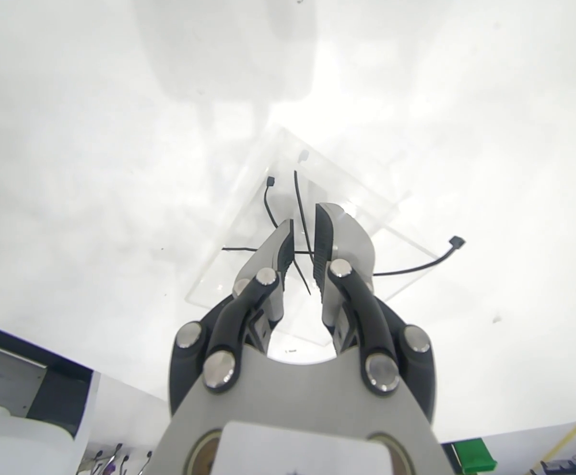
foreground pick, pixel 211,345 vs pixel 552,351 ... pixel 211,345
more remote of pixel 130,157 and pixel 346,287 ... pixel 130,157
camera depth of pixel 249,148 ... 11.1 centimeters
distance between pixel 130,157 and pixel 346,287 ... 12.7 centimeters
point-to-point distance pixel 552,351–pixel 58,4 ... 47.4 centimeters
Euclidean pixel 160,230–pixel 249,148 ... 8.2 centimeters
